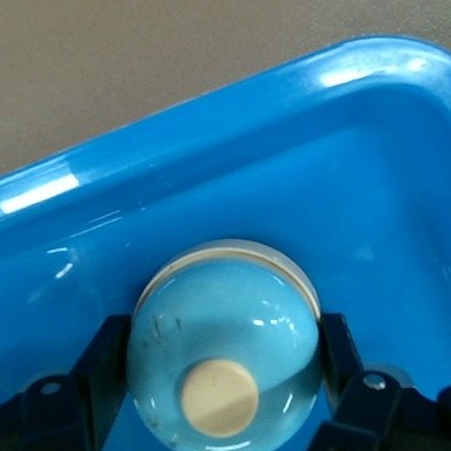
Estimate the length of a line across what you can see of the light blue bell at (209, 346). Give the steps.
Physical size ≈ 5.4 cm
Edge pixels: (129, 346), (319, 346)
Size in the image = 319 - 129 = 190 px
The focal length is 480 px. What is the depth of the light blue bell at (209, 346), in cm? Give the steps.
Distance from the camera = focal length · physical size / size in the image = 480 · 5.4 / 190 = 13.6 cm
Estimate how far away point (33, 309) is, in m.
0.168
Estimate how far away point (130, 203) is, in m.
0.159
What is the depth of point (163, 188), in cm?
15.6
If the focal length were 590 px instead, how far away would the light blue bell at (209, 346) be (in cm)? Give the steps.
Distance from the camera = focal length · physical size / size in the image = 590 · 5.4 / 190 = 16.8 cm
